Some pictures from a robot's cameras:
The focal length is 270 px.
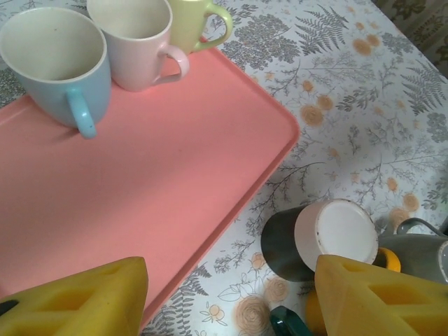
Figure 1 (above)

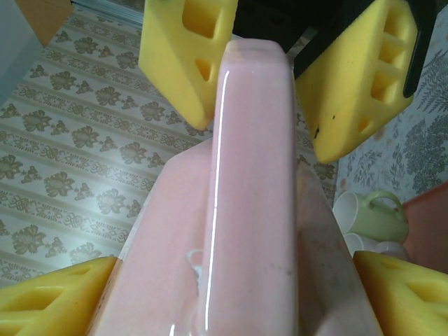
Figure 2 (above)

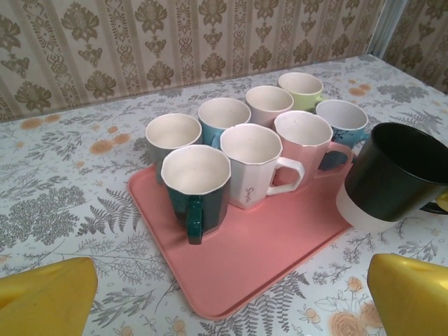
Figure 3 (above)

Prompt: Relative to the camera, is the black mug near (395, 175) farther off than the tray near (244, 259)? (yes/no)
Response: No

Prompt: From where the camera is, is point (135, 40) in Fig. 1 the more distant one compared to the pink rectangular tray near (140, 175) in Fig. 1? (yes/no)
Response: No

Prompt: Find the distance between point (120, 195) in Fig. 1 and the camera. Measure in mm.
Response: 302 millimeters

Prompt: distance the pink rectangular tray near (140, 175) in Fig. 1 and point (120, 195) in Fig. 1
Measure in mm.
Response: 31 millimeters

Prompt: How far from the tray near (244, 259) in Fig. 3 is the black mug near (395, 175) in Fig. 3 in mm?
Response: 207 millimeters

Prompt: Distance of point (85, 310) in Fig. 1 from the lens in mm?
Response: 60 millimeters

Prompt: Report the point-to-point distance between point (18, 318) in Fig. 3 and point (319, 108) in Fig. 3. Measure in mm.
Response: 452 millimeters

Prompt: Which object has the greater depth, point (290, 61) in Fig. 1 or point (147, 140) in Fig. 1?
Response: Point (290, 61) in Fig. 1

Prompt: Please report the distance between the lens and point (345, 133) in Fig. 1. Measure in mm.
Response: 427 millimeters

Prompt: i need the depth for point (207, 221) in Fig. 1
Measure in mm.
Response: 318 millimeters

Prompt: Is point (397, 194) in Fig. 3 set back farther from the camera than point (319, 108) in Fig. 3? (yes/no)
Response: No

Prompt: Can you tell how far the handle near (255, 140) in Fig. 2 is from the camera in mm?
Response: 60 millimeters

